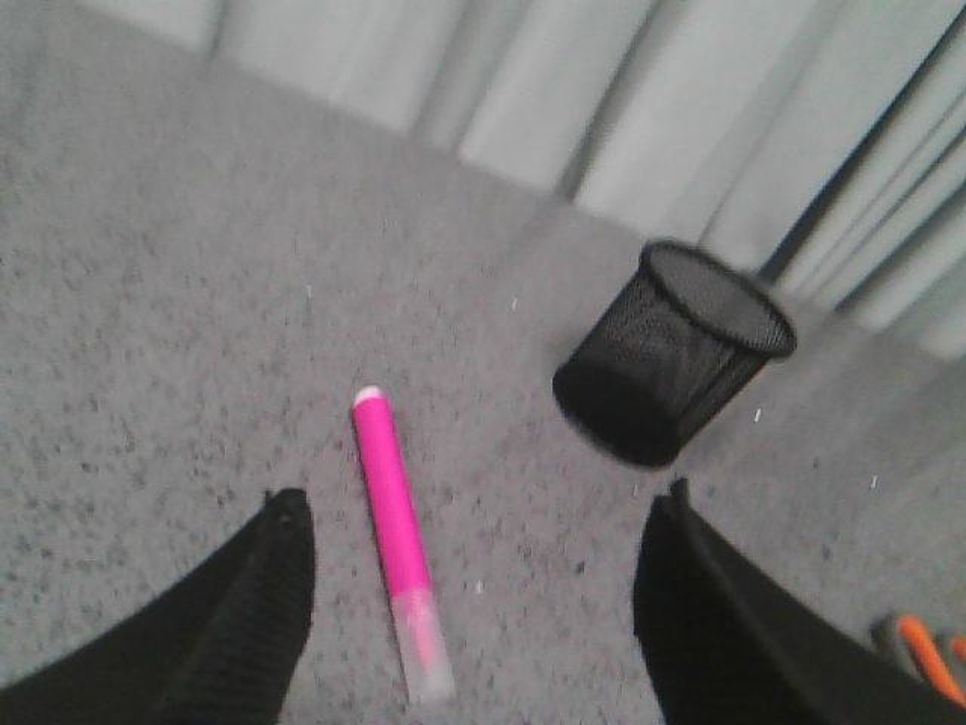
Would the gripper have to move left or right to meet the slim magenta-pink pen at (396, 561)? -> left
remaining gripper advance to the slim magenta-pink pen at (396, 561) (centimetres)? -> about 13.0 centimetres
